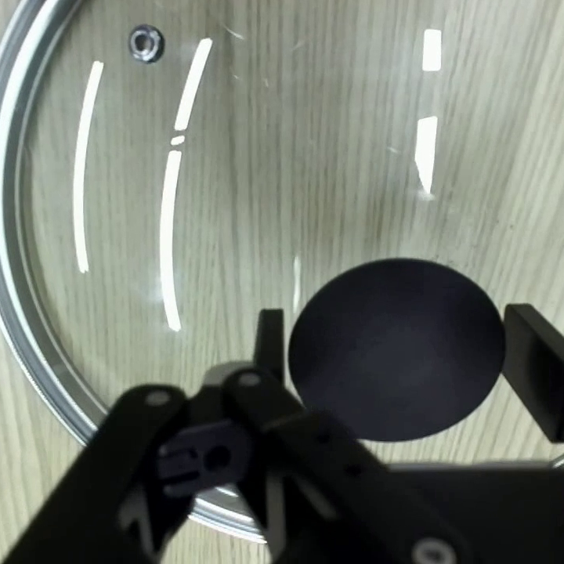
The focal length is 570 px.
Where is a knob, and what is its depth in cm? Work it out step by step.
Position in the image: (397, 352)
Endpoints: (315, 294), (482, 402)
Apparent span = √((482 − 315)² + (402 − 294)²) = 199 px
Physical span ≈ 5.5 cm
Distance from the camera = focal length × physical span / apparent span = 570 × 5.5 / 199 = 15.8 cm
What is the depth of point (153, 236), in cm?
21.2
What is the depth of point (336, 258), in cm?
21.4
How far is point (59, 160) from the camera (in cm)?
20.1
